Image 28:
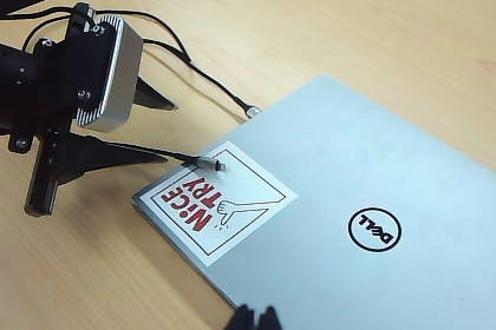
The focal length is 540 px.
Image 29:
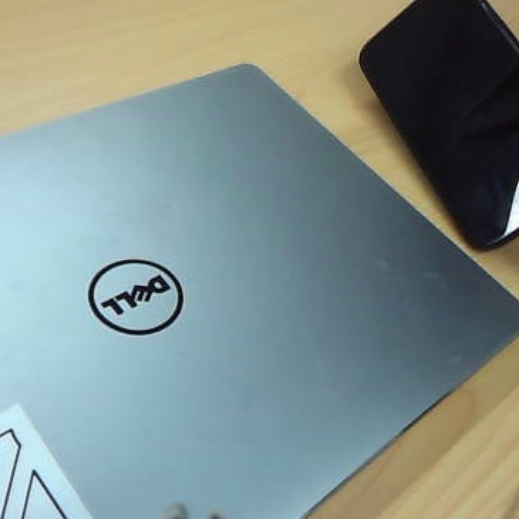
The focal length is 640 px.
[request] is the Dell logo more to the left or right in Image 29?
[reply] left
